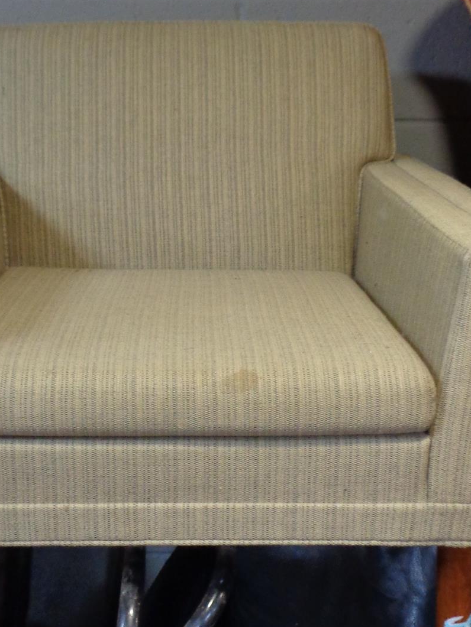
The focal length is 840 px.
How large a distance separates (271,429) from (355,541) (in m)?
0.16

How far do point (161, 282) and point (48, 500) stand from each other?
39 centimetres

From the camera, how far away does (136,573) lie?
1007 mm

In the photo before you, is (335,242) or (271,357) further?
(335,242)

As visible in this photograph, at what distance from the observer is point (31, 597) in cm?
162

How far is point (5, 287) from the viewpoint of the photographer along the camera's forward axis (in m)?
1.16

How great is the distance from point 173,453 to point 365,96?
0.71m

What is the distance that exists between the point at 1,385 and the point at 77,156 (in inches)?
21.1

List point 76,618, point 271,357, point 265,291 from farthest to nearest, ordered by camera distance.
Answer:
point 76,618 > point 265,291 > point 271,357

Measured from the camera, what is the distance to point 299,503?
35.9 inches

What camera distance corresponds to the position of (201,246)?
4.28 feet

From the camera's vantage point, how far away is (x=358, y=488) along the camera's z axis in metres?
0.91

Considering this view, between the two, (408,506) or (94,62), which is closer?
(408,506)

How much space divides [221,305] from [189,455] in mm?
240

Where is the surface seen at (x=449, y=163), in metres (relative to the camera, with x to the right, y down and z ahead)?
(0.41, -0.29, 1.61)

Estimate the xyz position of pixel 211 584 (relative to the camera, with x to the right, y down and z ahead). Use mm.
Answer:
(-30, 327, 1038)

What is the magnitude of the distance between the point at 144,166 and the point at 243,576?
665 millimetres

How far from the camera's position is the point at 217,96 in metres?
1.30

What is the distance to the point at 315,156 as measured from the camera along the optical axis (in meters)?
1.31

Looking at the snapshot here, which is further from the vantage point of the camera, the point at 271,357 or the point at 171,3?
the point at 171,3

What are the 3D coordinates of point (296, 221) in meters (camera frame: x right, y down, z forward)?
(0.09, -0.14, 1.31)

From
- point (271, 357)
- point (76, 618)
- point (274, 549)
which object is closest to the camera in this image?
point (271, 357)

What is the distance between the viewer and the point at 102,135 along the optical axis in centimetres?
129
